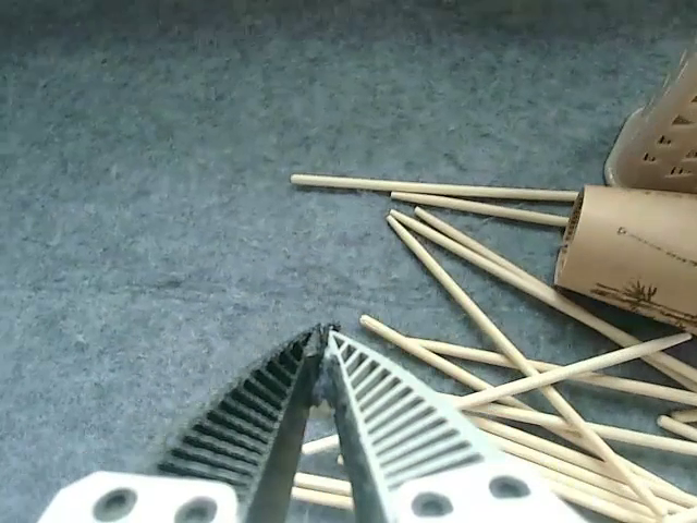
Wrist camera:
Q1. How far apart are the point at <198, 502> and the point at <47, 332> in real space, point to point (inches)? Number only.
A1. 10.0

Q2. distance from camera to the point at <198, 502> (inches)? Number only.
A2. 2.8

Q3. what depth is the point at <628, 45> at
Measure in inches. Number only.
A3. 13.1

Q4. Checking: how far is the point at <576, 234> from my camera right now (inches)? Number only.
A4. 8.9

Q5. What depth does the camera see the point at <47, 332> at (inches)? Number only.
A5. 11.0

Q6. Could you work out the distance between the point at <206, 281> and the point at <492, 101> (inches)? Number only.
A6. 8.4

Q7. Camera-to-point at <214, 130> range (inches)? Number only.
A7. 12.9

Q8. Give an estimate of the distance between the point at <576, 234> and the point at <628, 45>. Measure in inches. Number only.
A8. 7.5

